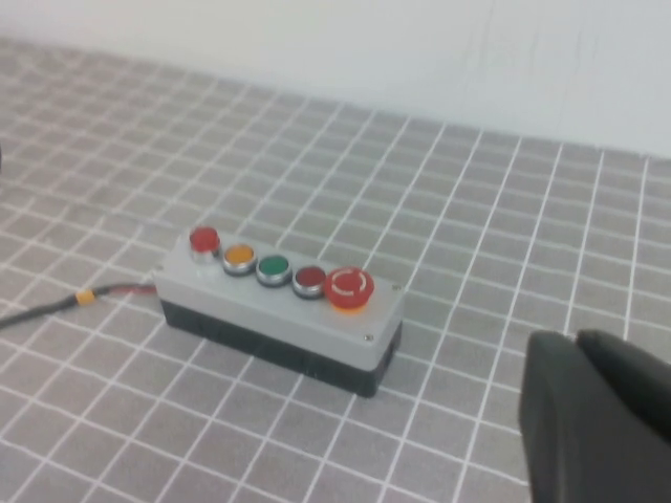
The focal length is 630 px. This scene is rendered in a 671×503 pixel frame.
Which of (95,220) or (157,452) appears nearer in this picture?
(157,452)

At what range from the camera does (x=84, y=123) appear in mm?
866

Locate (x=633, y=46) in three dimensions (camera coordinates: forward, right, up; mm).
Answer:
(672, 323, 224)

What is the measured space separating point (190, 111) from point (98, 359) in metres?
0.441

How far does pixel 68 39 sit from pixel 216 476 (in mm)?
833

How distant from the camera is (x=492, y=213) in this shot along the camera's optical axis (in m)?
0.681

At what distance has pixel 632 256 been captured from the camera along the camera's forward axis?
2.039 ft

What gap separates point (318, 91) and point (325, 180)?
0.197 m

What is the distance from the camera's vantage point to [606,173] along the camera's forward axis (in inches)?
28.66

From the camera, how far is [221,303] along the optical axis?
1.674ft

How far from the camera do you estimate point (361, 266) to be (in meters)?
0.626

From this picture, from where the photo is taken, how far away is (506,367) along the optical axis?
52.6cm

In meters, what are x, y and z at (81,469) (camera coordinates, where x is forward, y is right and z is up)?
(0.470, -0.181, -0.156)

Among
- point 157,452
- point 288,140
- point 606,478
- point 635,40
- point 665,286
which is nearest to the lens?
point 606,478

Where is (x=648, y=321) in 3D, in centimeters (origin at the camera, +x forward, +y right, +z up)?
(55.8, 28.0, -5.5)

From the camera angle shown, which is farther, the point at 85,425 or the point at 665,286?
the point at 665,286

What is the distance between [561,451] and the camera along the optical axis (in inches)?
3.26

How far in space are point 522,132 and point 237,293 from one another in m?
0.462

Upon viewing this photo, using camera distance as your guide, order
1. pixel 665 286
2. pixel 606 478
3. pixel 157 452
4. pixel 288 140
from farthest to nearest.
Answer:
pixel 288 140, pixel 665 286, pixel 157 452, pixel 606 478

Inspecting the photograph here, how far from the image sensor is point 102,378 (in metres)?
0.532

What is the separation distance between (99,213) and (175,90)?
0.965 ft

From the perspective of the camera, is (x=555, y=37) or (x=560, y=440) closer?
(x=560, y=440)

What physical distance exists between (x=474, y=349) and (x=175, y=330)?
26.3 cm
